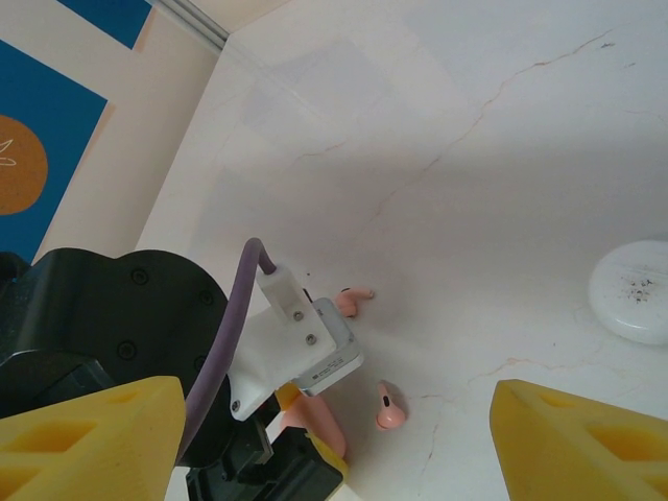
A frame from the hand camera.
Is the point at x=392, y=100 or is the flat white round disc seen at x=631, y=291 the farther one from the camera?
The point at x=392, y=100
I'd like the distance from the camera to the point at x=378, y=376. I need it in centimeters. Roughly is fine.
29 centimeters
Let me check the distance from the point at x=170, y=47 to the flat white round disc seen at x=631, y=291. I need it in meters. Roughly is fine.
0.88 meters
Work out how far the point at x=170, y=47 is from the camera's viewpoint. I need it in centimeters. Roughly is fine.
81 centimeters
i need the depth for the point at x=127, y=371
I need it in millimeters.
133 millimeters
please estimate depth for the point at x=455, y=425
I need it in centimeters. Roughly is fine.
24 centimeters
